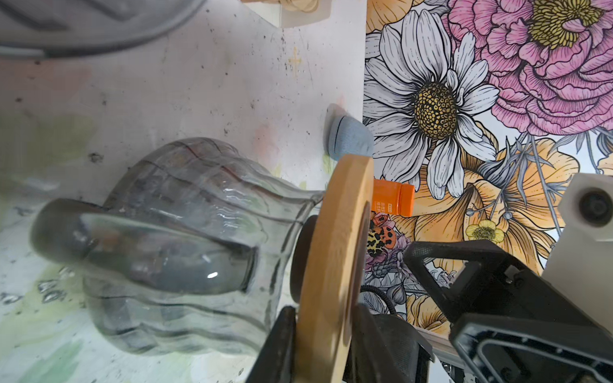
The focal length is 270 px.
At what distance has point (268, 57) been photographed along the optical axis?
224mm

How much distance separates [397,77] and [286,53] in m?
0.35

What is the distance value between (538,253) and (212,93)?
62.7cm

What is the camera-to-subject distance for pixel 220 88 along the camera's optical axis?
184 mm

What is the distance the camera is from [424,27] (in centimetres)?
46.4

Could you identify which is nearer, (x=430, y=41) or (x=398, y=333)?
(x=398, y=333)

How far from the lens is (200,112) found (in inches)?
6.84

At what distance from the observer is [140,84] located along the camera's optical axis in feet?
0.46

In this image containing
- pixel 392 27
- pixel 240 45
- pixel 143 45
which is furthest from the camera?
pixel 392 27

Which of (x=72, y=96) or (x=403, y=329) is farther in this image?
(x=403, y=329)

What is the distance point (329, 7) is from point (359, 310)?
0.21 metres

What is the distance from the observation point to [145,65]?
13.9 centimetres

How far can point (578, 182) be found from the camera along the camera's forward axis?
15.9cm

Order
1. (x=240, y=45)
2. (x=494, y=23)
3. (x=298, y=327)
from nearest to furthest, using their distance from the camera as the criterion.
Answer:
(x=298, y=327), (x=240, y=45), (x=494, y=23)

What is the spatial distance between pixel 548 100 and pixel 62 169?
605 mm

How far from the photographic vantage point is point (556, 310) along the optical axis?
0.15 metres

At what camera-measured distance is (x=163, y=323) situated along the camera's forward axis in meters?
0.12

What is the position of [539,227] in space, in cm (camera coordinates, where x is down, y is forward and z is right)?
(6.2, 48.5, 44.0)

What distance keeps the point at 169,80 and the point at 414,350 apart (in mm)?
333

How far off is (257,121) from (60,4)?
0.13m

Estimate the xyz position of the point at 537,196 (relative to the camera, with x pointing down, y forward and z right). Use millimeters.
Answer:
(8, 471, 427)

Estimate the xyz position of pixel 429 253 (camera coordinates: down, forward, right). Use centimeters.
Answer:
(3.9, 18.6, 8.6)

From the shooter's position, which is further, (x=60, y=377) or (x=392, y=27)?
(x=392, y=27)
